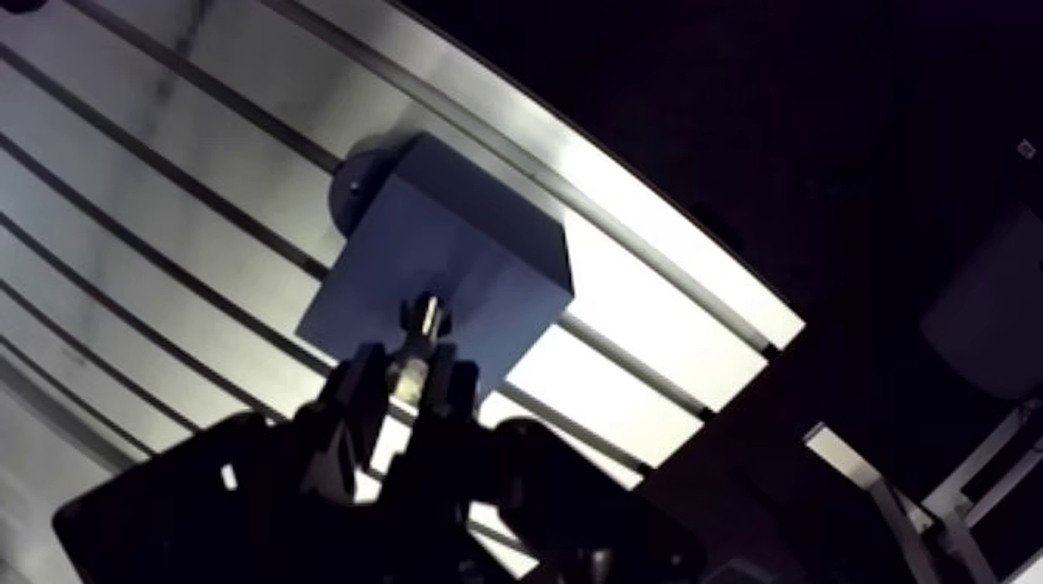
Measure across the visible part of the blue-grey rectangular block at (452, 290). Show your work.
True size ≈ 7.3 cm
Endpoints: (356, 229), (534, 342)
Size in pixels = √((534 - 356)² + (342 - 229)²) = 211 px
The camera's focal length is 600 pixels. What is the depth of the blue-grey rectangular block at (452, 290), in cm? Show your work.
Distance = focal length × true size / size in pixels = 600 × 7.3 / 211 = 20.8 cm
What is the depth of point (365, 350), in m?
0.16
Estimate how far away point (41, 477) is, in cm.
35.5
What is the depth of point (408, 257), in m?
0.20
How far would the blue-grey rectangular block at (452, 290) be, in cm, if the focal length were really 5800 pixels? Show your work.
Distance = focal length × true size / size in pixels = 5800 × 7.3 / 211 = 200.7 cm
